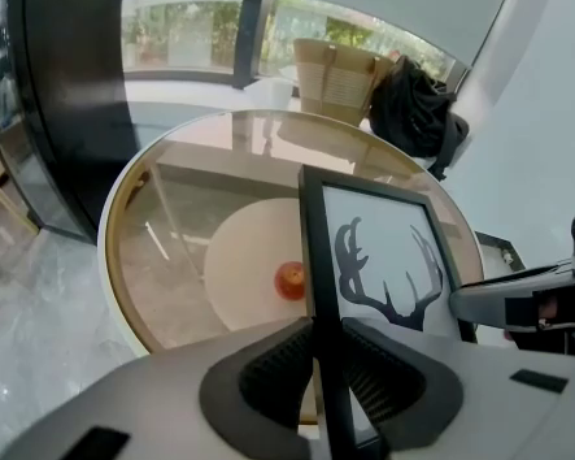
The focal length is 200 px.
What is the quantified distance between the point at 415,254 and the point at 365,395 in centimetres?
11.1

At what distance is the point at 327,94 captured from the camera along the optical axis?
21.59 inches

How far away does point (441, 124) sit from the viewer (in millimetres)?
461

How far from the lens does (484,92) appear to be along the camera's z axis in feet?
1.336

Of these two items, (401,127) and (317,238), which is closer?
(317,238)

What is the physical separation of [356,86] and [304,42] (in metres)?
0.220

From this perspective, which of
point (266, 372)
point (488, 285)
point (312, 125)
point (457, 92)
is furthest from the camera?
point (457, 92)

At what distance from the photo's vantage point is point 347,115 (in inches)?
23.35

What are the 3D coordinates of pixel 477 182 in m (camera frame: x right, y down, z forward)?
(0.854, -0.213, 0.622)

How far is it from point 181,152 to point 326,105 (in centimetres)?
48.7

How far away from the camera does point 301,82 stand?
1.832 ft

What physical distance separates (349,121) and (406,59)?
282 millimetres

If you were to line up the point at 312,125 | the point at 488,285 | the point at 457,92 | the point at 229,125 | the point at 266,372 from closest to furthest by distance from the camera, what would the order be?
the point at 266,372
the point at 488,285
the point at 229,125
the point at 312,125
the point at 457,92

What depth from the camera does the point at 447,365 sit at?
0.150ft

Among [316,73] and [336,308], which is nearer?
[336,308]

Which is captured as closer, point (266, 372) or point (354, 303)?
point (266, 372)

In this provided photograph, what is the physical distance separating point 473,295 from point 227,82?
40.45 inches

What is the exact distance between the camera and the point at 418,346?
0.203 feet

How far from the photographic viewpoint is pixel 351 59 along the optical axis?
0.460m

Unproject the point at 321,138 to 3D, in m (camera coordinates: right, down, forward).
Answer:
(0.087, -0.251, 0.494)

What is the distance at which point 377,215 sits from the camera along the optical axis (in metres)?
0.144

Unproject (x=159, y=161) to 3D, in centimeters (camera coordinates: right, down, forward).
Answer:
(-21.9, -11.0, 29.8)

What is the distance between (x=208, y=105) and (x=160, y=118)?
211 mm
